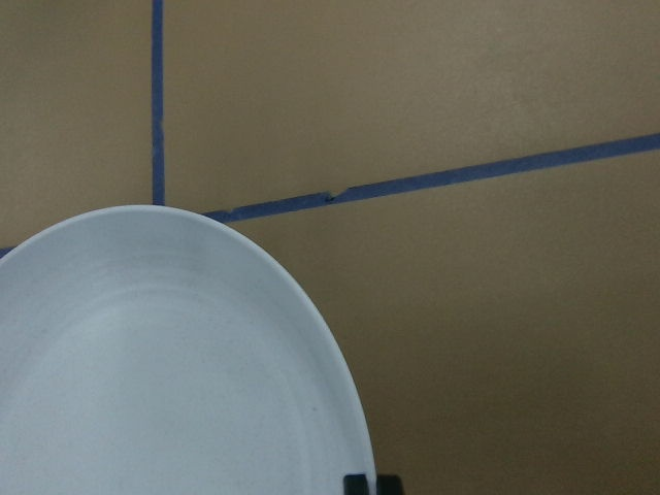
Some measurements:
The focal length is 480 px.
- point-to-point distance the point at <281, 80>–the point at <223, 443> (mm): 262
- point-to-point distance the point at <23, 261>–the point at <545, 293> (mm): 272
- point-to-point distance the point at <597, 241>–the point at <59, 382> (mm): 295
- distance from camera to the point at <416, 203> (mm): 312
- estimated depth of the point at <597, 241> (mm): 284
